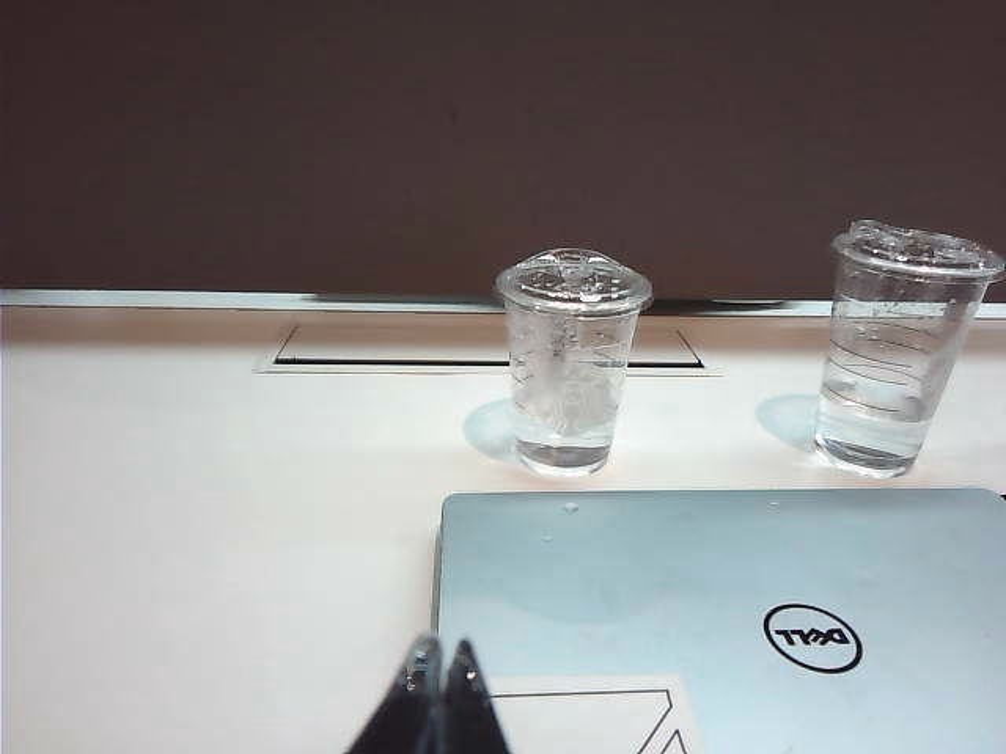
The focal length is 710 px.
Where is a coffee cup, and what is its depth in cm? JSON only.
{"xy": [574, 382], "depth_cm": 42.5}
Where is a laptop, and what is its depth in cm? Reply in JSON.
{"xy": [739, 621], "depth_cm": 32.0}
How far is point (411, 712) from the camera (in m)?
0.082
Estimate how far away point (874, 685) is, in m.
0.290
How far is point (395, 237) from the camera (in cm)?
70.2
